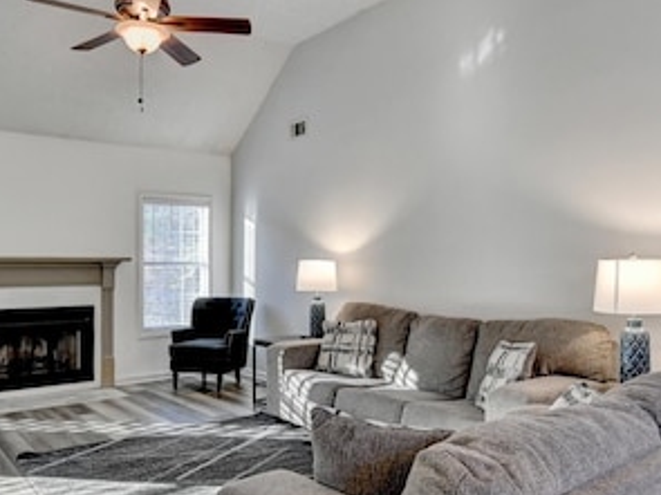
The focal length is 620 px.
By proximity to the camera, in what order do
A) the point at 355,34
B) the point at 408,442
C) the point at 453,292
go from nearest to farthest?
the point at 408,442, the point at 453,292, the point at 355,34

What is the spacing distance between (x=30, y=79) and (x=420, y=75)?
11.4 feet

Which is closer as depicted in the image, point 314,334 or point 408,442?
point 408,442

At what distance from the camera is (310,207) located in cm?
617

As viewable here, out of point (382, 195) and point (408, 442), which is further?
point (382, 195)

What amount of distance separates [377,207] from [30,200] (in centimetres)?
347

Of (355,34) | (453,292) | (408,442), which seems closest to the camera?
(408,442)

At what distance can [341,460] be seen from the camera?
179 cm

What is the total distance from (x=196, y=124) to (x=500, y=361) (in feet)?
14.5

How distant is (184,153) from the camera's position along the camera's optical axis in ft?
23.5

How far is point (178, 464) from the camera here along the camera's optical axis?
397 centimetres

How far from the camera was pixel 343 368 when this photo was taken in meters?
4.75

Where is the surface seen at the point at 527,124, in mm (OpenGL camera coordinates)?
(1320, 834, -4370)

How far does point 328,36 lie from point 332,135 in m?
0.96

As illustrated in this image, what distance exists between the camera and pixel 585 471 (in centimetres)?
146

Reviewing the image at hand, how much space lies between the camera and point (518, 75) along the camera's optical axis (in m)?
4.43

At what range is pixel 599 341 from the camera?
3.73 meters

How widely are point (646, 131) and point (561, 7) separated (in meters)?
1.02

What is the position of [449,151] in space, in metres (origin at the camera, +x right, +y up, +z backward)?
(0.89, 0.74, -4.88)

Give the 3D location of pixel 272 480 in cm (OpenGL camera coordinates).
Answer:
(-18, -71, -187)

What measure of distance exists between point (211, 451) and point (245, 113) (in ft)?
13.1

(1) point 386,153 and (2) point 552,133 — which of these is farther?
(1) point 386,153

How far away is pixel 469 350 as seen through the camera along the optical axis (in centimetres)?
423
